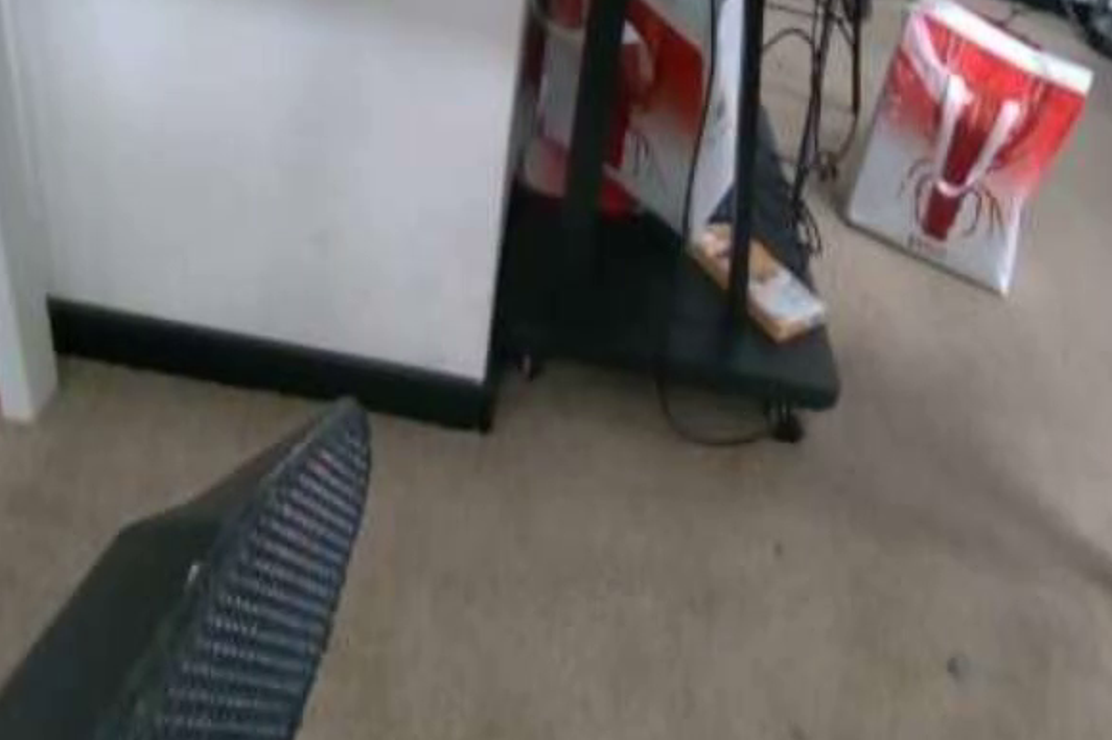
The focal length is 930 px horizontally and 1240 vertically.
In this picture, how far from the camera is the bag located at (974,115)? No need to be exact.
Roughly 142 cm from the viewpoint.
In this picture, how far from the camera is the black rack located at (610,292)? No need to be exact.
Roughly 110 cm from the viewpoint.
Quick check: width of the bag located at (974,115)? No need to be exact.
Somewhere near 26 cm.
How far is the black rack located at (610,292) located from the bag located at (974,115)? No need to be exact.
66 cm
